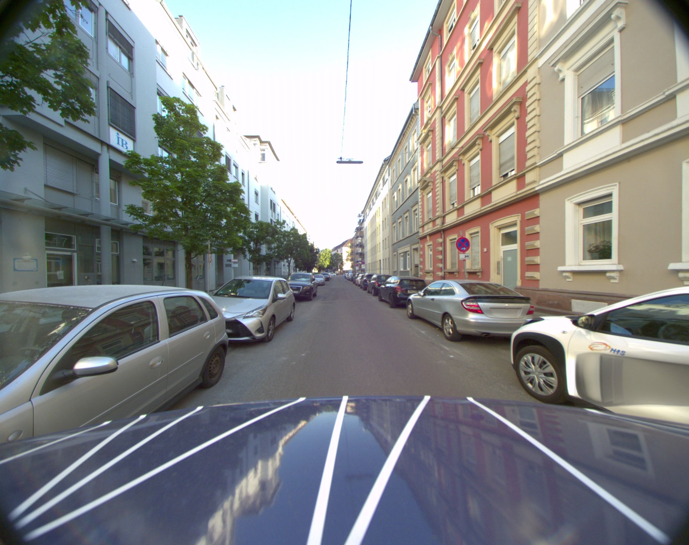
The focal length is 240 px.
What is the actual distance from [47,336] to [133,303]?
3.45ft

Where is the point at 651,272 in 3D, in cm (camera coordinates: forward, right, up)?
(525, 664, 6)

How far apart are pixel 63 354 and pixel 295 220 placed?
200ft

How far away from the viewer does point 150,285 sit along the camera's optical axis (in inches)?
512

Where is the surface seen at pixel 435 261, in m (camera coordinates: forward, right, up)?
(16.33, 6.05, 0.93)

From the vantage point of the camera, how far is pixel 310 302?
1422cm

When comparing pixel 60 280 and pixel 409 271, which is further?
pixel 409 271

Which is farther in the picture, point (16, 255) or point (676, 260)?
point (16, 255)

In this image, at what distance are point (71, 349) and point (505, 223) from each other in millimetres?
11887

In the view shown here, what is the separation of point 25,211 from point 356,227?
53.3 meters

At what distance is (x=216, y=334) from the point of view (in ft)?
11.7

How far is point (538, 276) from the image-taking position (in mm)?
8153

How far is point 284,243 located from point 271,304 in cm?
2341

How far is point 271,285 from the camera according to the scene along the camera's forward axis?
6.73 meters

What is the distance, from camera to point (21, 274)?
7594 mm

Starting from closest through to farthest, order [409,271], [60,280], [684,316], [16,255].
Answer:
[684,316]
[16,255]
[60,280]
[409,271]

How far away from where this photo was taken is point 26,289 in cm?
771

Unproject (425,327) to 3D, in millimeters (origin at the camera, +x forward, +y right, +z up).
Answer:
(7555, 2498, -1627)

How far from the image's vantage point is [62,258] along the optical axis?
10532mm

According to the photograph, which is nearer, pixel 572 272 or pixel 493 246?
pixel 572 272

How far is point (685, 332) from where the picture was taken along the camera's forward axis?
5.88ft

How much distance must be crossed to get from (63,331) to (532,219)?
10977 mm

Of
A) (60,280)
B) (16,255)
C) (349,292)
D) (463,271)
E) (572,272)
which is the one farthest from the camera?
(349,292)
